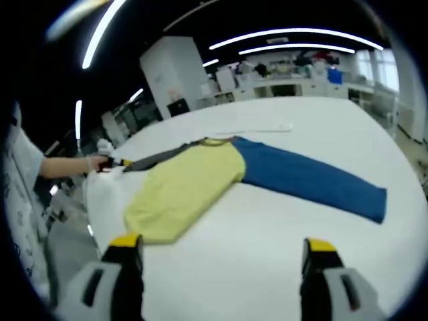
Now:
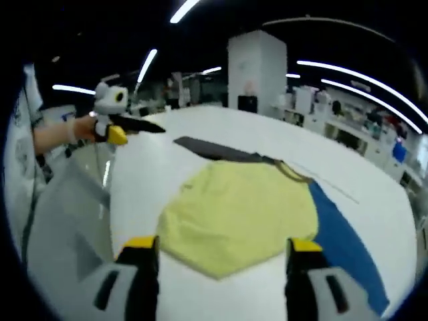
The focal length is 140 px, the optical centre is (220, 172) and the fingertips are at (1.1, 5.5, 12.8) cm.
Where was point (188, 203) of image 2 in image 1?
[140, 203]
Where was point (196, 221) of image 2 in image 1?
[148, 211]
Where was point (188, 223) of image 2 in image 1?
[143, 215]
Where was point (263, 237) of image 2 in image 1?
[198, 195]
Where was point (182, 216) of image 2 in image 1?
[138, 213]
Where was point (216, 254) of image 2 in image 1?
[167, 224]
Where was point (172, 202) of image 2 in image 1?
[129, 208]
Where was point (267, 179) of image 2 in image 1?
[195, 157]
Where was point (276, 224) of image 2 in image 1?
[207, 182]
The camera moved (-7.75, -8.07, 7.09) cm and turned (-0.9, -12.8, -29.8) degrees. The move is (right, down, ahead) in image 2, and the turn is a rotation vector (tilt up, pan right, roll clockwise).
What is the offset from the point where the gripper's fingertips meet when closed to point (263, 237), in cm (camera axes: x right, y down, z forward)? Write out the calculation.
Same point in image 1: (198, 195)
Lens distortion: too large to triangulate
Depth ≈ 21.5 cm
Right of the camera ≈ 7.5 cm
Down from the camera ≈ 11.2 cm
From the fingertips = (right, down, depth) - fingertips = (7.5, 11.2, 21.5) - (1.1, 5.5, 12.8) = (6.4, 5.7, 8.7) cm
Would closing now pinch that exact spot? no
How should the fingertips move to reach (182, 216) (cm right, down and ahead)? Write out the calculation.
Same point in image 1: (138, 213)
Lens distortion: too large to triangulate
Depth ≈ 23.2 cm
Right of the camera ≈ -6.7 cm
Down from the camera ≈ 7.9 cm
From the fingertips = (right, down, depth) - fingertips = (-6.7, 7.9, 23.2) - (1.1, 5.5, 12.8) = (-7.8, 2.4, 10.4) cm
Would closing now pinch that exact spot? no
